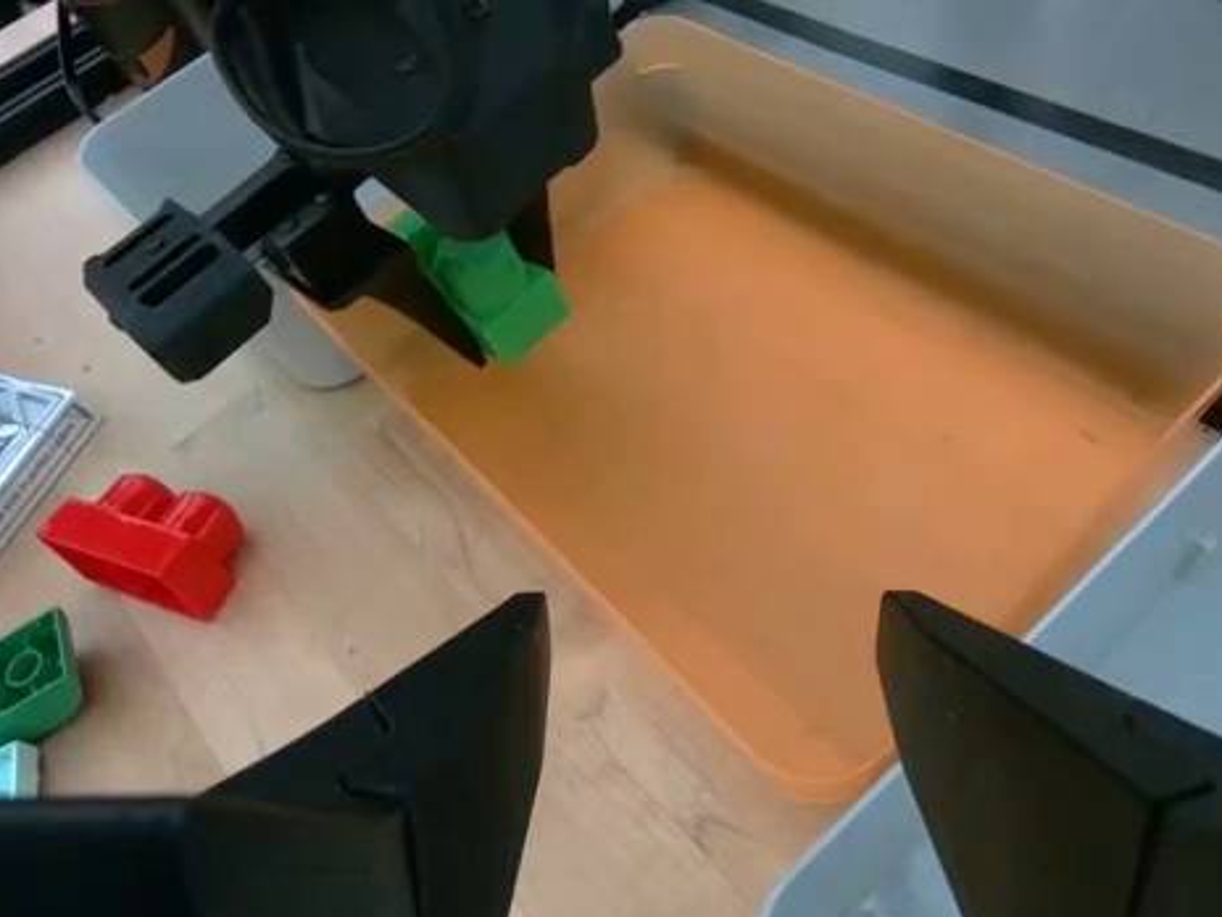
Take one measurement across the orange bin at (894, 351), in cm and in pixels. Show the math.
True size ≈ 18.7 cm
Edge pixels: (574, 571), (996, 151)
Size in pixels = √((996 - 574)² + (571 - 151)²) = 595 px
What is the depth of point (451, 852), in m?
0.07
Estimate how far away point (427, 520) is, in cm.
31.0
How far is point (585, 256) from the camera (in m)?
0.36
